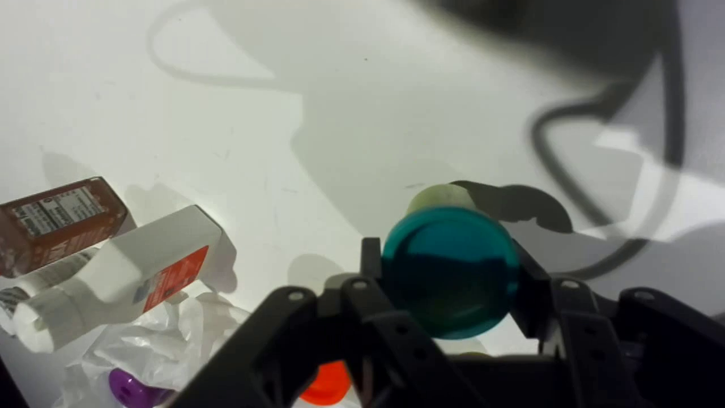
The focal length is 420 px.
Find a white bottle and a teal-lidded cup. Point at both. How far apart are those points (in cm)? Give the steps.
White bottle: pixel (152, 259), depth ≈ 25.3 cm
Teal-lidded cup: pixel (449, 281), depth ≈ 15.2 cm
Difference across the image ≈ 16.1 cm
Depth difference = 25.3 - 15.2 = 10.1 cm
Total distance = sqrt(difference across the image^2 + depth difference^2) = sqrt(16.1^2 + 10.1^2) = 19.0 cm
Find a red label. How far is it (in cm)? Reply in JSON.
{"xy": [172, 279], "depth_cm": 28.3}
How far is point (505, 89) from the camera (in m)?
0.180
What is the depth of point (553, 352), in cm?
10.5
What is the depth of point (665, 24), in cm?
14.8
